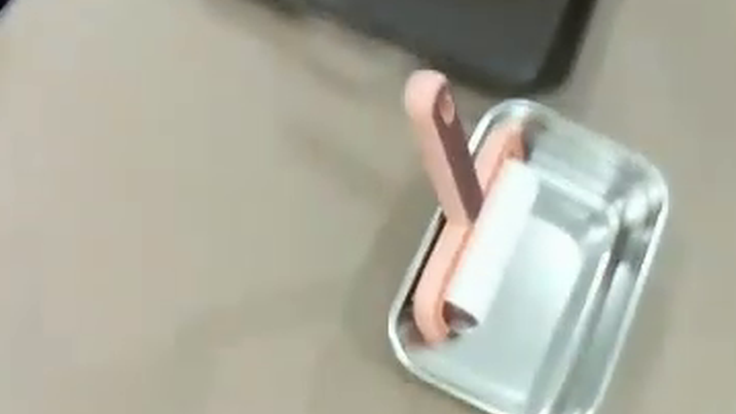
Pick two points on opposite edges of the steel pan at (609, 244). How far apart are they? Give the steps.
Physical span ≈ 18.5 cm
Edges: (471, 405), (601, 134)
Span in the image = √((601 - 471)² + (405 - 134)²) = 301 px
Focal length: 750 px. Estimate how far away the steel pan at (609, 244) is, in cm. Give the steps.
Distance = focal length × physical span / span in the image = 750 × 18.5 / 301 = 46.1 cm
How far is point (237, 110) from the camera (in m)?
0.473
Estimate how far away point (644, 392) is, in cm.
46.8
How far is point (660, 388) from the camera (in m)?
0.471
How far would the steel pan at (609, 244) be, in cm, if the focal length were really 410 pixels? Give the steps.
Distance = focal length × physical span / span in the image = 410 × 18.5 / 301 = 25.2 cm
